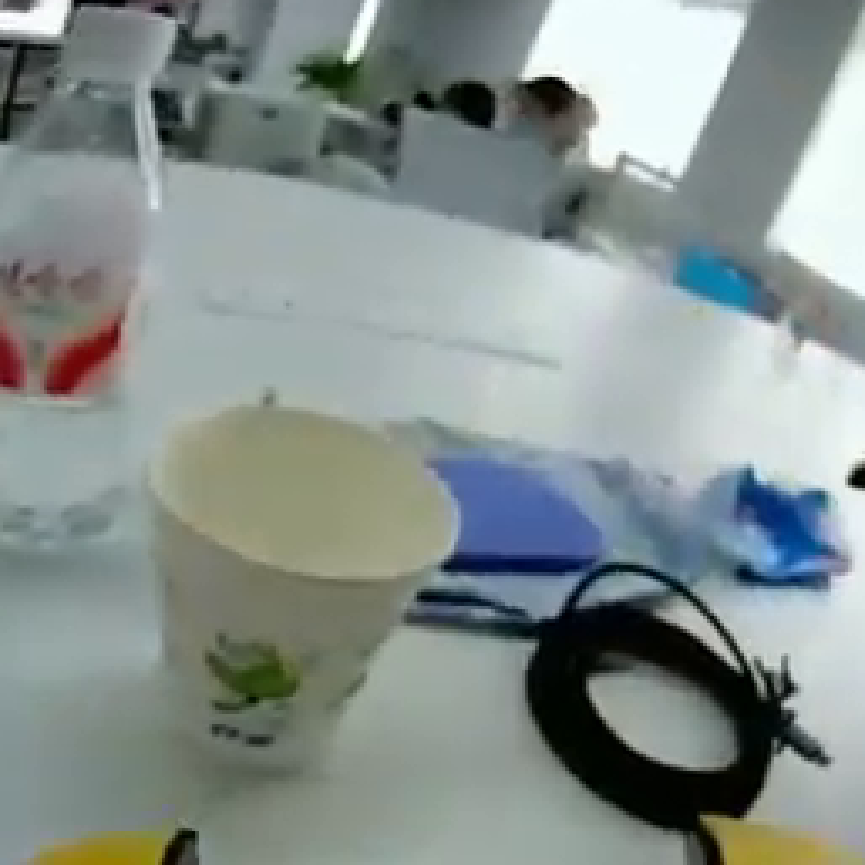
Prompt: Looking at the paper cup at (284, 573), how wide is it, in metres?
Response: 0.061 m

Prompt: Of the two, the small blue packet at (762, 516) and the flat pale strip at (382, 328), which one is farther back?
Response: The flat pale strip

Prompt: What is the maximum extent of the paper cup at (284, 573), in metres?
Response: 0.086 m

